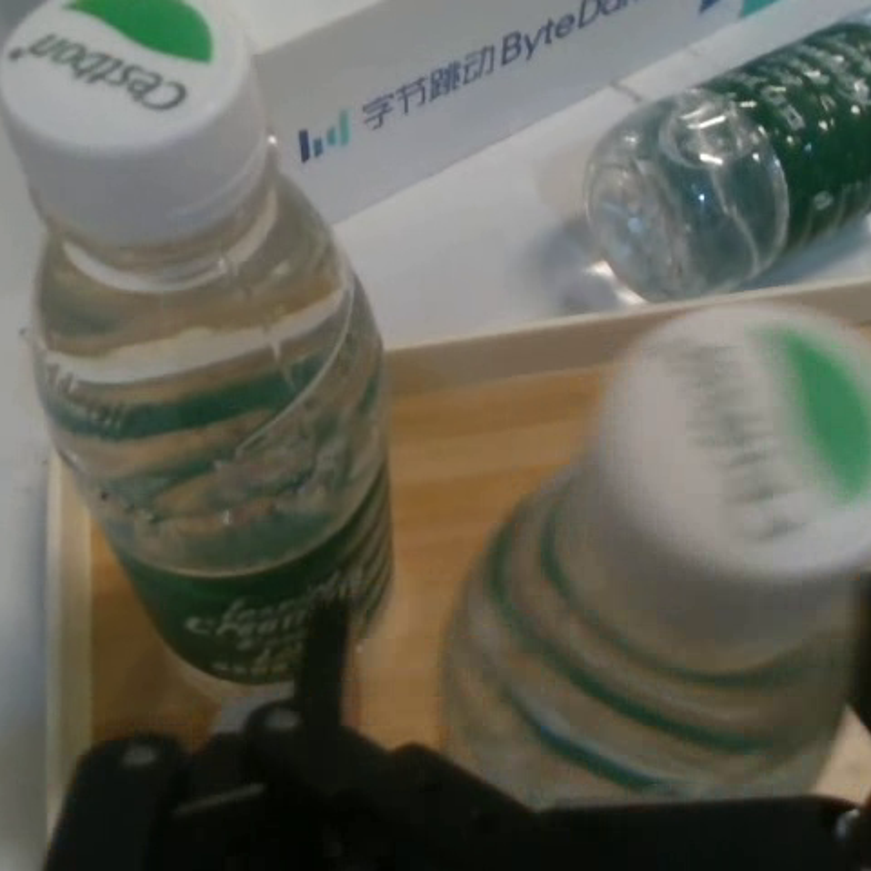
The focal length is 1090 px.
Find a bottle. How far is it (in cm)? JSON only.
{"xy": [207, 352], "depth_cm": 16.0}
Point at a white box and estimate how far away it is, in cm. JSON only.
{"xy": [385, 89], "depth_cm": 34.4}
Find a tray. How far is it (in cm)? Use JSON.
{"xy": [490, 409], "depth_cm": 33.8}
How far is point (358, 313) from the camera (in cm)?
18.1
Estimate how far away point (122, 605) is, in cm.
30.0
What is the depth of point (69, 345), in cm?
16.0
